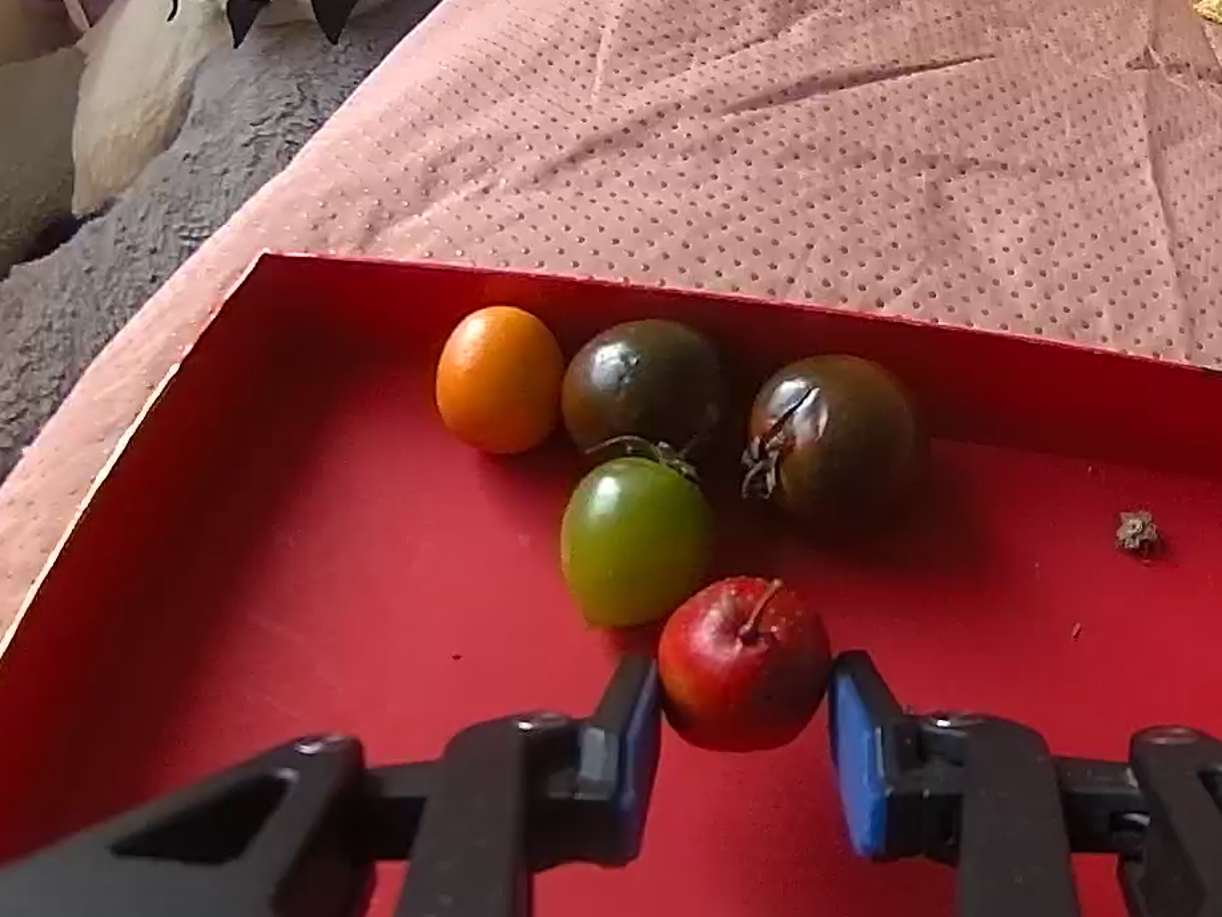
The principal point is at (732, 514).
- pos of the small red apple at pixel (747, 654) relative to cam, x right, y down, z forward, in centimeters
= [0.1, 3.1, 14.1]
